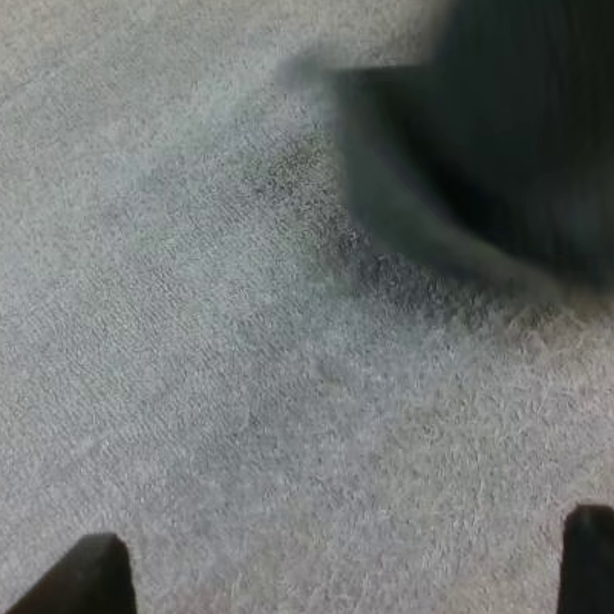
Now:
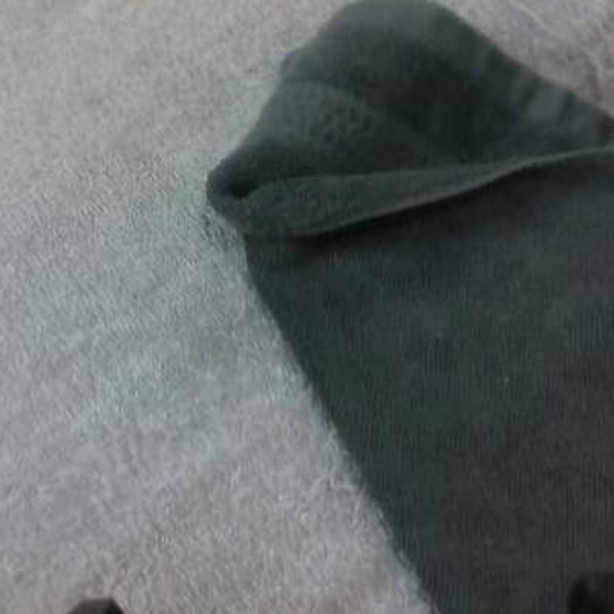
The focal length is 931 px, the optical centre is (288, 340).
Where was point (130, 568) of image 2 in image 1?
out of view
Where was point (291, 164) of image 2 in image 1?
moved
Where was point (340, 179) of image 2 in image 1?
moved
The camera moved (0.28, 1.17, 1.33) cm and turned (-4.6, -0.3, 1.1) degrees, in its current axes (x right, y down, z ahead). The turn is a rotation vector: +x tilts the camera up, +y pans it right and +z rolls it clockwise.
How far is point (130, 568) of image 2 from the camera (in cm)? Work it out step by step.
In image 1: out of view, so can't triangulate
Estimated depth ≈ 29.2 cm
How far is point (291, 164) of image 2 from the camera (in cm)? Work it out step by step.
In image 1: it moved, so can't triangulate
Estimated depth ≈ 30.2 cm
